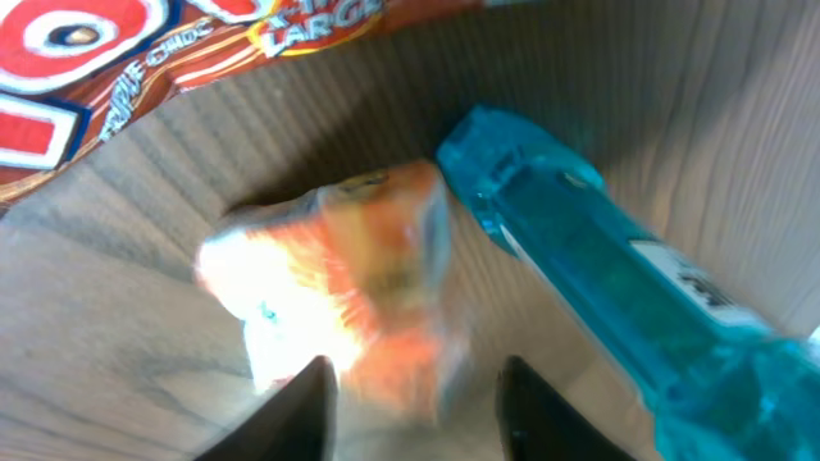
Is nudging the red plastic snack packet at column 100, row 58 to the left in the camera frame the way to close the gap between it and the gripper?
no
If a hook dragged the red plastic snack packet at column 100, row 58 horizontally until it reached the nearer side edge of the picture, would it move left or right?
left
